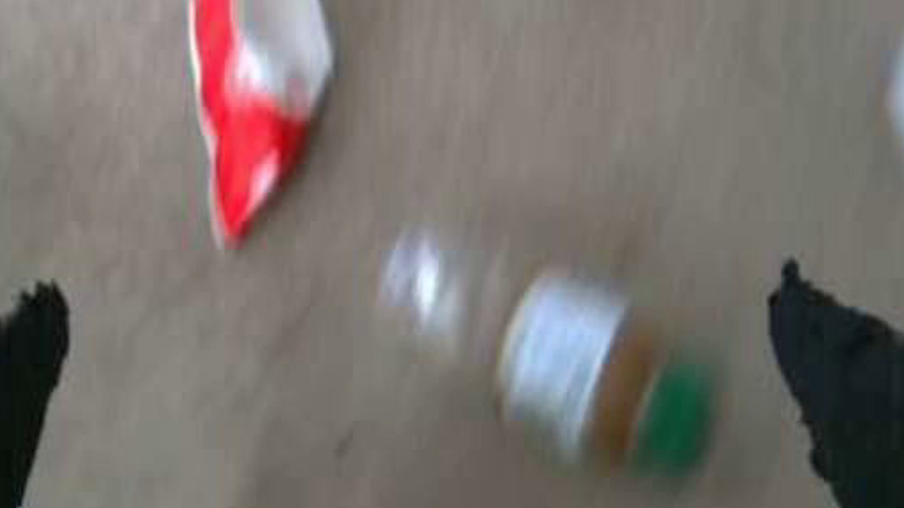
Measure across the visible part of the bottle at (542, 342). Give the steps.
True size ≈ 18.7 cm
Opposite edges: (395, 246), (703, 448)
Apparent size = √((703 - 395)² + (448 - 246)²) = 368 px
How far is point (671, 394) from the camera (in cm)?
37.4
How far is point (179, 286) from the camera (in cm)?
58.8
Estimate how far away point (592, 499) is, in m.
0.415
